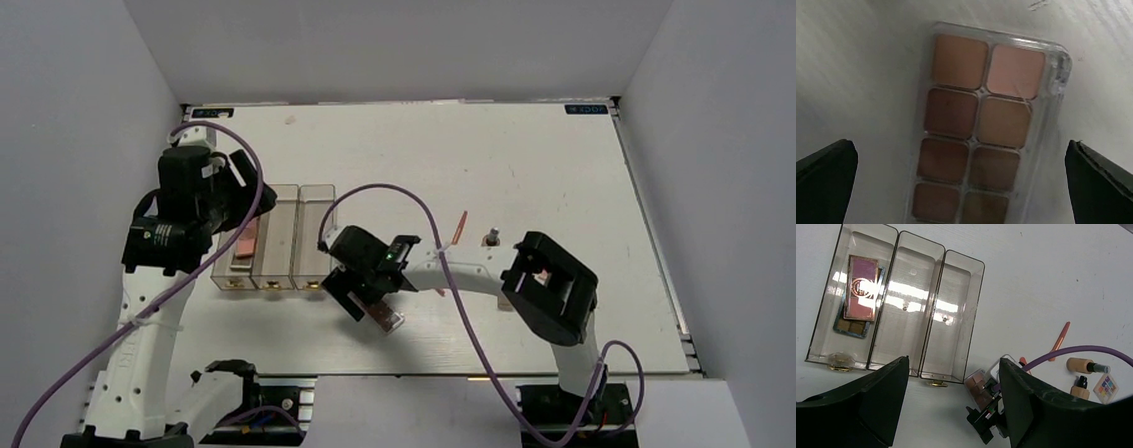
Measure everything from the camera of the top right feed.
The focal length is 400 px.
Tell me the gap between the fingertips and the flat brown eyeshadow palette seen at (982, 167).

1.8 centimeters

